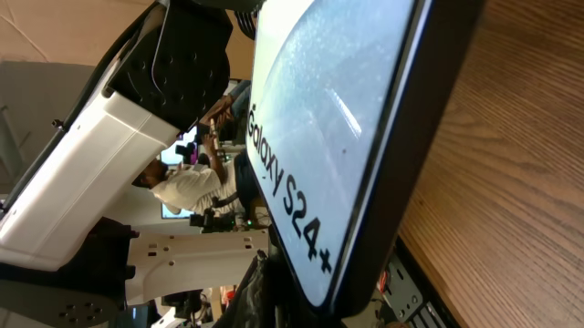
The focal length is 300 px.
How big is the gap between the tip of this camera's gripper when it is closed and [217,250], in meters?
0.286

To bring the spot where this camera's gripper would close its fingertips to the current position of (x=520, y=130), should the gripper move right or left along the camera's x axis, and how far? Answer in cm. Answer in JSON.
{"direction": "right", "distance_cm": 22.1}

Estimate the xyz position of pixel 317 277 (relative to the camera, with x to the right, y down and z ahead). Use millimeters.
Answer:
(7, 28, 71)

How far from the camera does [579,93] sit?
0.782 feet

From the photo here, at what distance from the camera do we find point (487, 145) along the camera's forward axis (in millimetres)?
311

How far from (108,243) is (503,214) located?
0.415m

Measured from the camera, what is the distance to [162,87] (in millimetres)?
213

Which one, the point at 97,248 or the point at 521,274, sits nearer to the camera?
the point at 521,274

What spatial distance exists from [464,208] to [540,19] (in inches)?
7.76

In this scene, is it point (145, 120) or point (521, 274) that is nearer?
point (145, 120)

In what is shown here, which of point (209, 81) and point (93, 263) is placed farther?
point (93, 263)

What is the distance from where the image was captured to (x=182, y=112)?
227 mm

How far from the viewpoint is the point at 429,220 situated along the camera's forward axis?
387 millimetres

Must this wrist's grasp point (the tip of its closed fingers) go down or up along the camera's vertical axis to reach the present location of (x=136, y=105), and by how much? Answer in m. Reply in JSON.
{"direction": "up", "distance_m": 0.078}

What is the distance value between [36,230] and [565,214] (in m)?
0.458

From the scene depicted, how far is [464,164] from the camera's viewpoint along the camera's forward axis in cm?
33.7

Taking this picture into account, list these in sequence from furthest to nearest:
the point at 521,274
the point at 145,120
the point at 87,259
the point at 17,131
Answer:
the point at 17,131 > the point at 87,259 > the point at 521,274 > the point at 145,120

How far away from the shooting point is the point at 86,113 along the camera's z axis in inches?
9.03

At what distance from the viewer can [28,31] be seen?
0.570m

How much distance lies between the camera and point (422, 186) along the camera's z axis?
39.6 centimetres

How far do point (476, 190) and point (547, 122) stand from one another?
0.310 ft

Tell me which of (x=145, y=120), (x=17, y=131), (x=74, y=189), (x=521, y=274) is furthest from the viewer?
(x=17, y=131)

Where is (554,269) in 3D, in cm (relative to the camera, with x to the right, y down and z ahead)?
(23.1, 9.3, 25.6)

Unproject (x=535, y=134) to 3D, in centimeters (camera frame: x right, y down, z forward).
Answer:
(22.5, -2.6, 26.8)

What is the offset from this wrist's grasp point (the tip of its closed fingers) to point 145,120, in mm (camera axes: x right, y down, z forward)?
(-111, -67, 134)

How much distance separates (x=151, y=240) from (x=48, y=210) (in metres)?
0.111

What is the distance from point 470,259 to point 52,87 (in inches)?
149.63
